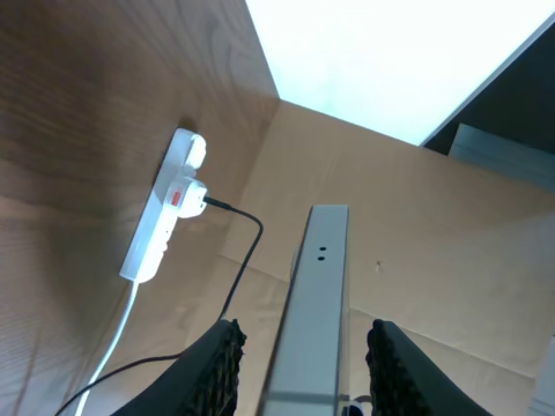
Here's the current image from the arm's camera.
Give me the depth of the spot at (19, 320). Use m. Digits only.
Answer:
0.350
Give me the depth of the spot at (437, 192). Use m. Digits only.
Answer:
0.841
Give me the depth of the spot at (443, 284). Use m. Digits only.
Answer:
0.818
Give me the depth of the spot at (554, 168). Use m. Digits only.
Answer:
0.818
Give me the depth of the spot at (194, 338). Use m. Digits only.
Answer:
0.913
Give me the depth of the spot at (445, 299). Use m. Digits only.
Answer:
0.814
